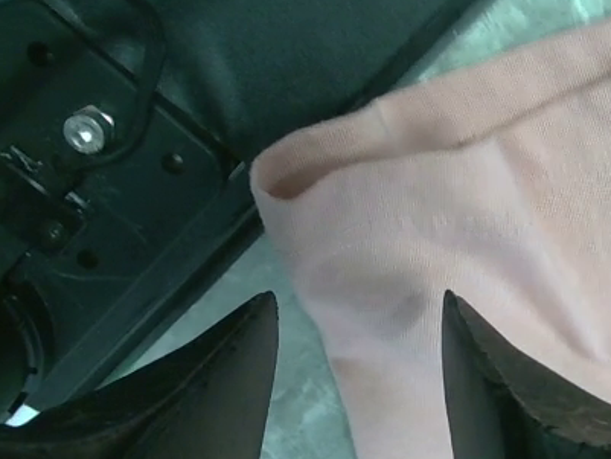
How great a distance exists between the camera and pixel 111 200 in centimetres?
17.4

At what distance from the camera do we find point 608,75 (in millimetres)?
154

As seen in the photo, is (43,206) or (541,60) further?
(43,206)

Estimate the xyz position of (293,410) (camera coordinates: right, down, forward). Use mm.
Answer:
(-4, 64, 212)

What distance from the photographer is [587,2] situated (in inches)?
5.79

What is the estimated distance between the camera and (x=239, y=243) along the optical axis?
0.604ft

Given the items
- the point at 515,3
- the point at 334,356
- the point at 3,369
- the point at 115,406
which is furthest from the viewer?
the point at 334,356

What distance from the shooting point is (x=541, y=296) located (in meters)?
0.185

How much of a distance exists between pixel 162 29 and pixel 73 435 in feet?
0.381

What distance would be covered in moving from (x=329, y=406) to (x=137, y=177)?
0.102 metres

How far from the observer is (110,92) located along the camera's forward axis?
0.161 meters

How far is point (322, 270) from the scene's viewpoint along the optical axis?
0.539 feet

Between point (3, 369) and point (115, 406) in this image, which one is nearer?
point (115, 406)

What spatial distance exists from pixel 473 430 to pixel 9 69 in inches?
5.57

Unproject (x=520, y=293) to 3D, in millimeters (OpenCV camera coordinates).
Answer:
(68, 20, 183)

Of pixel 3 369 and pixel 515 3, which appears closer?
pixel 515 3

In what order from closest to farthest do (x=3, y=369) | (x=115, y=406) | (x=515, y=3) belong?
(x=115, y=406)
(x=515, y=3)
(x=3, y=369)

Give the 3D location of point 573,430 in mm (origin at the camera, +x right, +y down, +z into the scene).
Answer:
(30, 23, 64)

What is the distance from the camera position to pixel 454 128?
16.4 cm

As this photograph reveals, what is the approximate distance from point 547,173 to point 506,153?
1.4cm

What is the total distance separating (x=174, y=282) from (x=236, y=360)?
0.086m

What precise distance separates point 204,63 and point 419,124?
0.195 feet

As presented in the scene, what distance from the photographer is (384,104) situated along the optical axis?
0.530ft
